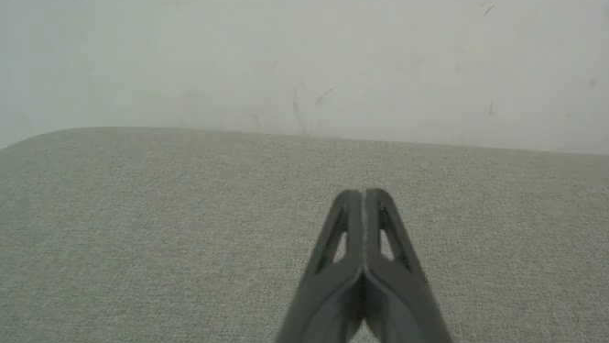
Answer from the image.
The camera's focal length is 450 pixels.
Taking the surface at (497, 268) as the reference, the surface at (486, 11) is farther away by nine inches.
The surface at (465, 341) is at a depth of ten inches.
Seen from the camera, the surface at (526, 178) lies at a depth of fifteen inches.
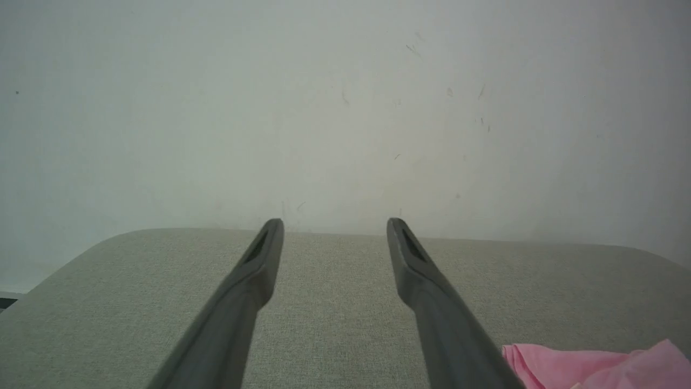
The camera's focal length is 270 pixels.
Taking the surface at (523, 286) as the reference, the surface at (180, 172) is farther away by eight inches.
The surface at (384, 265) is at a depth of fifteen inches.
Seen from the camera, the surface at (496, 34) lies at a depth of nineteen inches.
